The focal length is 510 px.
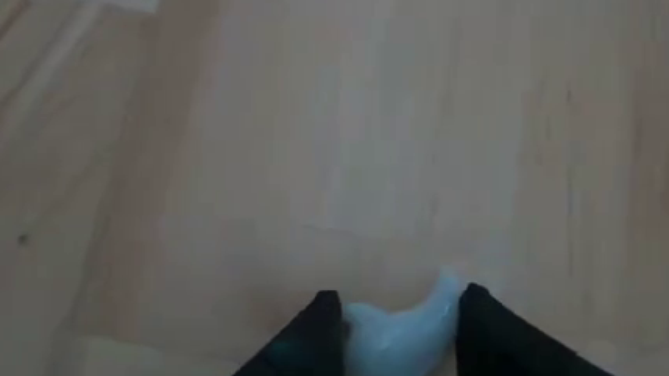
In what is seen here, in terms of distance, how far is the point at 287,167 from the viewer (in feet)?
0.348

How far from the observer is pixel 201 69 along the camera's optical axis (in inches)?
4.35

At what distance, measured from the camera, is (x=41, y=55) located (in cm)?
11.0

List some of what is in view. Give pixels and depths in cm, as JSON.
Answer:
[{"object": "small white Halloween decoration", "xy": [395, 350], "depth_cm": 9.3}]

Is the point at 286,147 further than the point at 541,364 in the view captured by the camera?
Yes

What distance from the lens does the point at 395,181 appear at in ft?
0.348

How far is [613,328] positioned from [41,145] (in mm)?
123

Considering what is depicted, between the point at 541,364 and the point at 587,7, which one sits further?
the point at 587,7

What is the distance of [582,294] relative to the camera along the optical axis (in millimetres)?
102

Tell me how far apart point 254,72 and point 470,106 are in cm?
4.7

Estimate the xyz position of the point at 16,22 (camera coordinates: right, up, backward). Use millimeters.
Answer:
(-68, 35, -112)

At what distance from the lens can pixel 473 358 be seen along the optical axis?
8.5cm

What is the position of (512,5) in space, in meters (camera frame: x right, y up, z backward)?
(0.040, 0.041, -0.117)

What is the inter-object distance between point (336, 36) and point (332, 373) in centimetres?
7.1

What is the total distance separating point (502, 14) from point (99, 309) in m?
0.107

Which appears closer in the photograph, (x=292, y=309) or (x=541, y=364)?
(x=541, y=364)

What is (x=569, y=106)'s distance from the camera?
112mm

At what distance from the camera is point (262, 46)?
0.368ft
